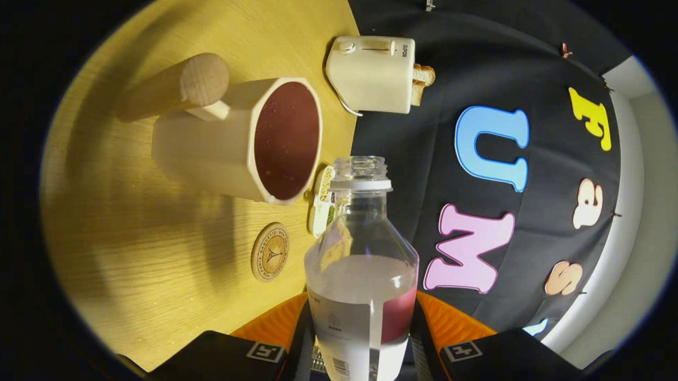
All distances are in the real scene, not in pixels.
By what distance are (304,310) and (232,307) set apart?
0.435 ft

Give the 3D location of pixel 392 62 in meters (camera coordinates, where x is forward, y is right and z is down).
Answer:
(0.311, 0.081, -0.252)

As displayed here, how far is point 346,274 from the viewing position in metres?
0.09

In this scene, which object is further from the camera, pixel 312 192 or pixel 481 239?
pixel 481 239

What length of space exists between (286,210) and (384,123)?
54.5 centimetres

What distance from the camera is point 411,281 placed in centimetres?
9.5

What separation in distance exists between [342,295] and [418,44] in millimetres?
989

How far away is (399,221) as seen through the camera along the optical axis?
694 mm

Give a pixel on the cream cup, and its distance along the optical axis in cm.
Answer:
(238,140), 8.1 cm

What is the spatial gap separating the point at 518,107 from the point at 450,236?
63.7cm

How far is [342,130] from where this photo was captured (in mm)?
550

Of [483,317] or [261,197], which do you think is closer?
[261,197]

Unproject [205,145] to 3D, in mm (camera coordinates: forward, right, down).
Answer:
(87, -61, -24)

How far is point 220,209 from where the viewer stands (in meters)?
0.18

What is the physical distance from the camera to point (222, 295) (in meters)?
0.17

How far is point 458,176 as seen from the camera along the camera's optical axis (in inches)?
25.66

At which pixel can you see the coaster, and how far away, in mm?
[270, 252], 253 mm

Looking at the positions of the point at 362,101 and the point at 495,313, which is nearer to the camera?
the point at 362,101

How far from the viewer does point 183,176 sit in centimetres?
11.0
